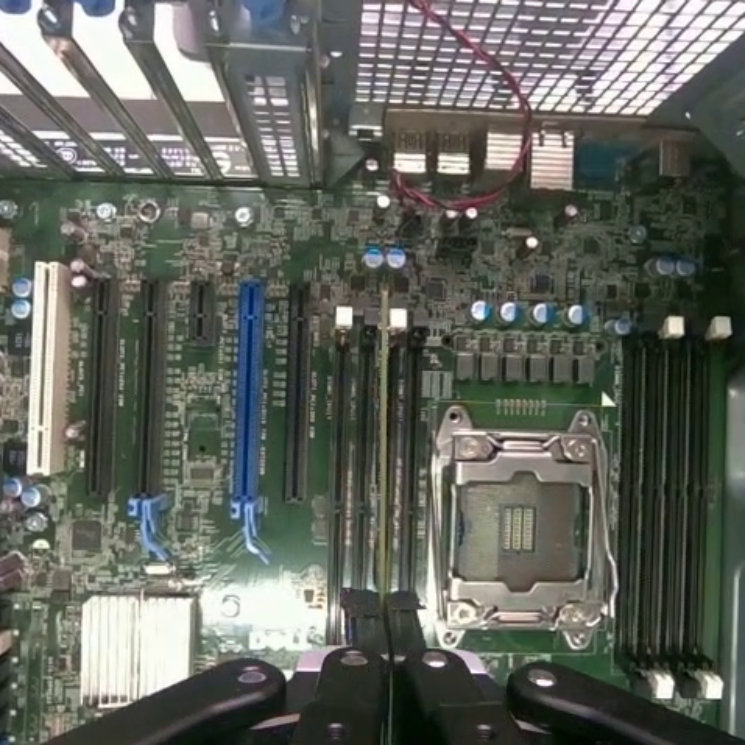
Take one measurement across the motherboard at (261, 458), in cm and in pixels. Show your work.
Actual size ≈ 30.8 cm
Endpoints: (4, 463), (721, 450)
Size in pixels = √((721 − 4)² + (463 − 450)²) = 717 px
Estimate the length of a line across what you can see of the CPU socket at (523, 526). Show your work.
Actual size ≈ 8.4 cm
Endpoints: (521, 629), (526, 432)
Size in pixels = √((526 − 521)² + (629 − 432)²) = 197 px
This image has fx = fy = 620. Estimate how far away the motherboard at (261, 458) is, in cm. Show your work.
Depth = focal length × actual size / size in pixels = 620 × 30.8 / 717 = 26.6 cm
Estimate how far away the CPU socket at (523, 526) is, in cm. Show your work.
Depth = focal length × actual size / size in pixels = 620 × 8.4 / 197 = 26.4 cm
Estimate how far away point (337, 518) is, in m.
0.262
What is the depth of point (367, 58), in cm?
19.7
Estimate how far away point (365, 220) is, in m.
0.266
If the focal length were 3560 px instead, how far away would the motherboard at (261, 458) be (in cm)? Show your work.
Depth = focal length × actual size / size in pixels = 3560 × 30.8 / 717 = 152.9 cm
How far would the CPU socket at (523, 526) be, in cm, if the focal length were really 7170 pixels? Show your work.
Depth = focal length × actual size / size in pixels = 7170 × 8.4 / 197 = 305.7 cm
